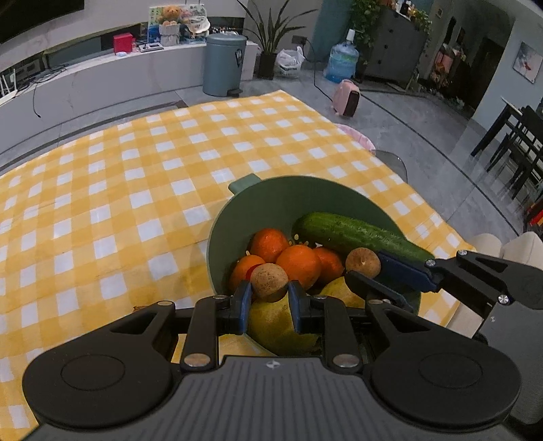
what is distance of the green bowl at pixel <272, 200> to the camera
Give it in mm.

Roughly 265 mm from the viewpoint.

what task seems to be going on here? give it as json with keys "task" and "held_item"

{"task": "moving a small round brown item into or out of a bowl of produce", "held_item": "small round brown item"}

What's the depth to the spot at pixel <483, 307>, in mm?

The camera is 107 mm from the spot at pixel <483, 307>.

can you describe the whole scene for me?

a black gripper is reaching over a table with a yellow and white checkered cloth, where a bowl holds a mix of colorful produce. in the background there's a grey tiled floor with a bin, a potted plant and a big blue water bottle. some dark furniture and a doorway show on the right side.

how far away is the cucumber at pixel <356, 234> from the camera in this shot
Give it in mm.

It's roughly 234 mm from the lens.

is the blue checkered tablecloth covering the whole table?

the checkered tablecloth is actually yellow and white, not blue.

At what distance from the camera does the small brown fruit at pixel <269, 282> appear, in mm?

About 148 mm from the camera.

